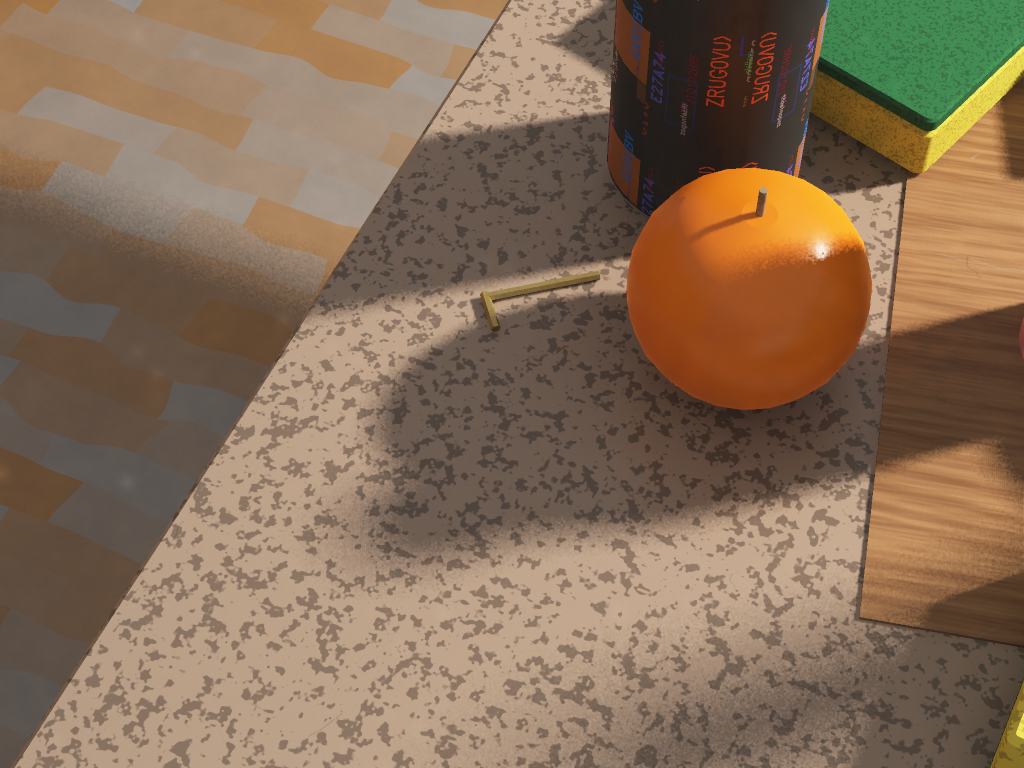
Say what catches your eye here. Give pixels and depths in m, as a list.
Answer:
- hex key (528, 290): 0.620 m

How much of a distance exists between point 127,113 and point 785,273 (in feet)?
4.098

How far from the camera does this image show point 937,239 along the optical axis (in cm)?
63.5

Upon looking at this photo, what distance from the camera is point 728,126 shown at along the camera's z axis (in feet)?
1.943

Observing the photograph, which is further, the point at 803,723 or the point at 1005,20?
the point at 1005,20

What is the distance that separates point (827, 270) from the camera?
54.8 centimetres

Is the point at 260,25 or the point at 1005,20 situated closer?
the point at 1005,20

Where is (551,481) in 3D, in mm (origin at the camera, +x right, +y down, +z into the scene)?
(12, 30, 578)

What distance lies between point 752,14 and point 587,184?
4.44 inches

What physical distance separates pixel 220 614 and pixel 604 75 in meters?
0.251

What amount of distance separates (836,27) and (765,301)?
0.156 meters

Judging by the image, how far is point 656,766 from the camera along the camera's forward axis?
0.522 m

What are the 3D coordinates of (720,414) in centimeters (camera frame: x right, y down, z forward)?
(6.5, 1.0, 59.3)

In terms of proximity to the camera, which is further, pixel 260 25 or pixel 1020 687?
pixel 260 25

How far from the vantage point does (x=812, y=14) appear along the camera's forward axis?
57.0 cm

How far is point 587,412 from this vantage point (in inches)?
23.36

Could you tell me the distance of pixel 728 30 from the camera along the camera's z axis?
560 millimetres

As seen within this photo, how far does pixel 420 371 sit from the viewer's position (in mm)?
603
